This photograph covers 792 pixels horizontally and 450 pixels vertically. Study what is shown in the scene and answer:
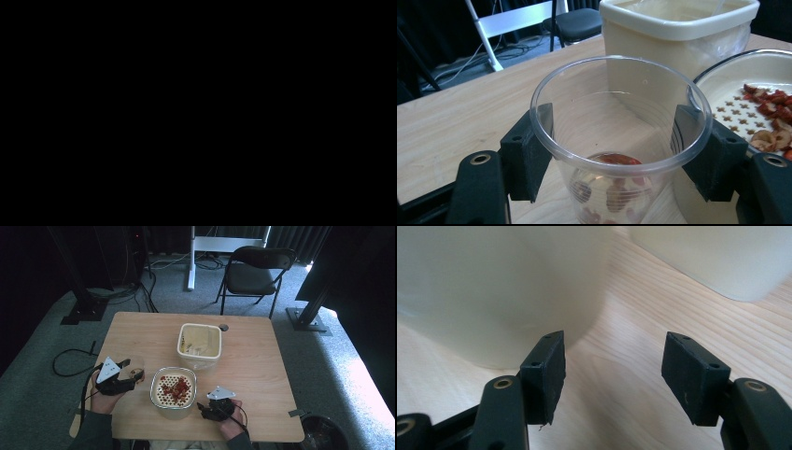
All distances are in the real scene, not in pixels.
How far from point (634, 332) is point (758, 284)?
4.14 inches

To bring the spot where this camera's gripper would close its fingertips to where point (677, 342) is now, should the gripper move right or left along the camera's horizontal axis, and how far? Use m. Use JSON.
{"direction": "right", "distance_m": 0.025}

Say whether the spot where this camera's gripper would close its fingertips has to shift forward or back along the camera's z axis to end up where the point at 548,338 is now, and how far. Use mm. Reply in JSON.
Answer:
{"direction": "back", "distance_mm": 26}

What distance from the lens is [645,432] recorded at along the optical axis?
118 millimetres

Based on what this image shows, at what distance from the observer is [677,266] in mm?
184

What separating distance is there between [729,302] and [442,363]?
0.226m

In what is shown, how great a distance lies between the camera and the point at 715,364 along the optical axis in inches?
2.62

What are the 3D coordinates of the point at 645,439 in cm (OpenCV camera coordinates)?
(3.0, 5.8, 11.6)

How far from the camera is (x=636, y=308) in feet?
0.540

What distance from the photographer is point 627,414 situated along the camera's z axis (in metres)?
0.124

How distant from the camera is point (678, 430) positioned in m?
0.118

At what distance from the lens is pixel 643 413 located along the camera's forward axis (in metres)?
0.124

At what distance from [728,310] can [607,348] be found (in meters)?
0.102

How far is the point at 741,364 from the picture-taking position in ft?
0.447

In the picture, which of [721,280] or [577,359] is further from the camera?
[721,280]

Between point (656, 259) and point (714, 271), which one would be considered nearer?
point (714, 271)

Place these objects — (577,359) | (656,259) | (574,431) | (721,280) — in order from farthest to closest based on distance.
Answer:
(656,259)
(721,280)
(577,359)
(574,431)

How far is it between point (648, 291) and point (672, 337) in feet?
0.311

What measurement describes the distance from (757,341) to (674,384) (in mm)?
105

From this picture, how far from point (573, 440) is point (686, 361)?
81 mm

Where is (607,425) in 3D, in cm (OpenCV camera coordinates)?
(0.8, 5.3, 12.1)

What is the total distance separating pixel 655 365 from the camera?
13.9cm

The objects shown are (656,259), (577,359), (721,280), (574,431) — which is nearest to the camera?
(574,431)

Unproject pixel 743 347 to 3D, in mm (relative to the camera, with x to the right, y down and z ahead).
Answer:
(106, 7, 143)

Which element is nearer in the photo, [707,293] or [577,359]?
[577,359]

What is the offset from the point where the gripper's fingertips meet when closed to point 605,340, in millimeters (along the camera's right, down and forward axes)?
(-1, -5, 38)

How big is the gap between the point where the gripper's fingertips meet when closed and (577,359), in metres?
0.039
